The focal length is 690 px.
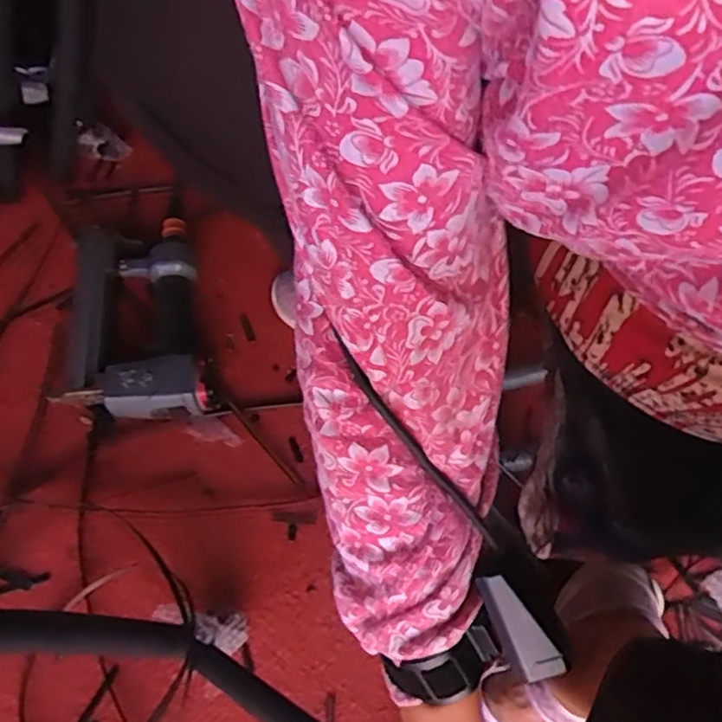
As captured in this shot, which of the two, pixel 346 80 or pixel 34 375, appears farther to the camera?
pixel 34 375

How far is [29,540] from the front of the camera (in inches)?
25.98

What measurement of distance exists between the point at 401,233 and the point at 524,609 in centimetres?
22.1

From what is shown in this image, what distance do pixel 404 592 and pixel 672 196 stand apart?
0.761 feet

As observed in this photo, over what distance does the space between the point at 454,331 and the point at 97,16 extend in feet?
1.988

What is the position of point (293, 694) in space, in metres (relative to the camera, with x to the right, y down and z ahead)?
(-0.062, 0.307, 0.633)

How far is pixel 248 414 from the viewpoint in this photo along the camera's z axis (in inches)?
29.14

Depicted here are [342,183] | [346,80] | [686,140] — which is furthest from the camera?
[342,183]

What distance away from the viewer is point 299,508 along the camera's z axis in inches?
27.49

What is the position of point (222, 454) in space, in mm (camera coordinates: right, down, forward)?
(-145, 99, 722)

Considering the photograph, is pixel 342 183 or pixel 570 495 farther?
pixel 570 495

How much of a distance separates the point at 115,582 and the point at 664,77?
0.644m

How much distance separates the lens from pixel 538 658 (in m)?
0.371

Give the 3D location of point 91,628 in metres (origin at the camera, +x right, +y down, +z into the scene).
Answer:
(-0.199, 0.198, 0.508)

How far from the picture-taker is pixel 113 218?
0.843 meters

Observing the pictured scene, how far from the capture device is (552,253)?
36.2 cm

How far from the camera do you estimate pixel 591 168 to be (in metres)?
0.215

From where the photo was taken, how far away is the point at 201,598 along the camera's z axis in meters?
0.651

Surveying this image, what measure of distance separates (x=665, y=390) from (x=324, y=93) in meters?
0.222

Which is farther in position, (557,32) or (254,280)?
(254,280)

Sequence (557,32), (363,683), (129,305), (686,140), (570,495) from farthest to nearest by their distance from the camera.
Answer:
(129,305) → (363,683) → (570,495) → (686,140) → (557,32)

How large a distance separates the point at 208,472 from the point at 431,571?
0.409 meters

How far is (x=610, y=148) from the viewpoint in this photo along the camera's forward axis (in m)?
0.203
